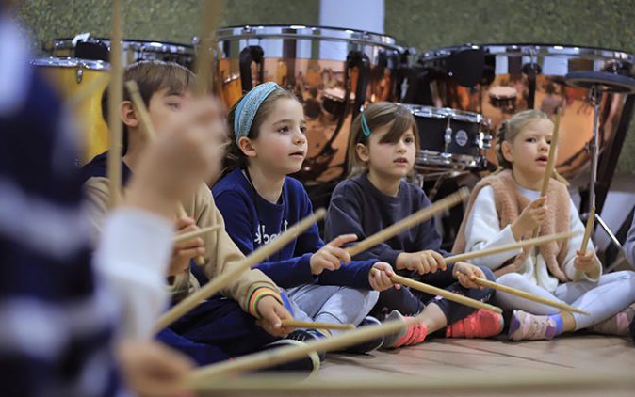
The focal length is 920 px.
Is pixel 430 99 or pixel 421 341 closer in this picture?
pixel 421 341

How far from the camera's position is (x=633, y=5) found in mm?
4470

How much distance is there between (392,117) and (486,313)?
0.55 meters

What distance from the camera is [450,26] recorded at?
4.59 metres

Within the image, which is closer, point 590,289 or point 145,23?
point 590,289

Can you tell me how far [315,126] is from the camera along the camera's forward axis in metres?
3.12

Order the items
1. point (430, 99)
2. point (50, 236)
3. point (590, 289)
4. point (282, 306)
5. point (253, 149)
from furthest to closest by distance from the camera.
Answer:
point (430, 99) > point (590, 289) > point (253, 149) > point (282, 306) > point (50, 236)

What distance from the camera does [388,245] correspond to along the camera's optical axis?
7.44ft

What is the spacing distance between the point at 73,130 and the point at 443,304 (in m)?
1.91

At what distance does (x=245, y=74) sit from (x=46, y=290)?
2.72 metres

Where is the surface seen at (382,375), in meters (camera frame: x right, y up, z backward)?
(0.12, -0.33, -1.72)

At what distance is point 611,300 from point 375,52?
1.27 meters

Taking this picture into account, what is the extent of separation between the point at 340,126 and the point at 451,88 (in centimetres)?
50

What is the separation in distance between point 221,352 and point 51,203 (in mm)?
1262

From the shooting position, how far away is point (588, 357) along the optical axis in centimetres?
202

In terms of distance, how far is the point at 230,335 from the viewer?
5.38ft

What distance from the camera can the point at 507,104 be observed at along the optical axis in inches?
128

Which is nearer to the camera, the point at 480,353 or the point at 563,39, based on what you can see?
the point at 480,353

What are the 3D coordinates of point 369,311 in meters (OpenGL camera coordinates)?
(0.12, -0.27, -2.18)

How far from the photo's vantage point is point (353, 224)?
85.8 inches

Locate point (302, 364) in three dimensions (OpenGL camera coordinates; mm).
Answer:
(-26, -295, -1632)

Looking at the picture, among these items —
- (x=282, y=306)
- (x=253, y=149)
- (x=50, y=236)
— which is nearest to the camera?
(x=50, y=236)

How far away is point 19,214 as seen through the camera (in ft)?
1.24
